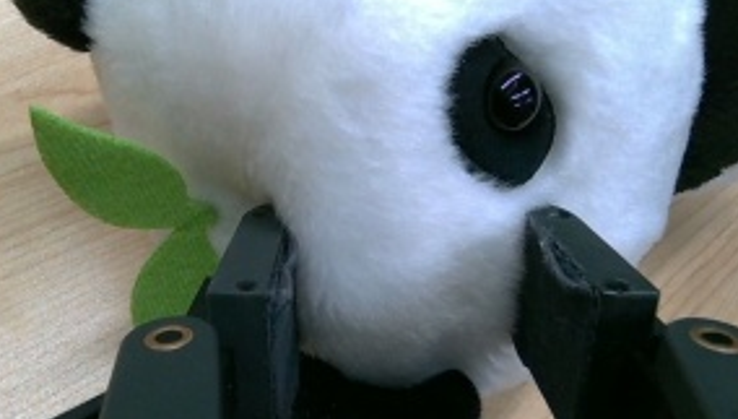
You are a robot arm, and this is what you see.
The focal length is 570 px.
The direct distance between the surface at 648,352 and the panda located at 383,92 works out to 51 millimeters.
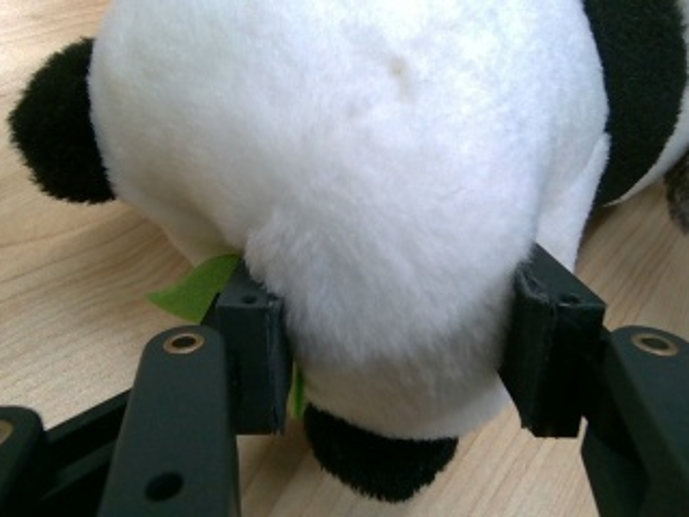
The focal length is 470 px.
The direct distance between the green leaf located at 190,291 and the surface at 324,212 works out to 49 millimeters.
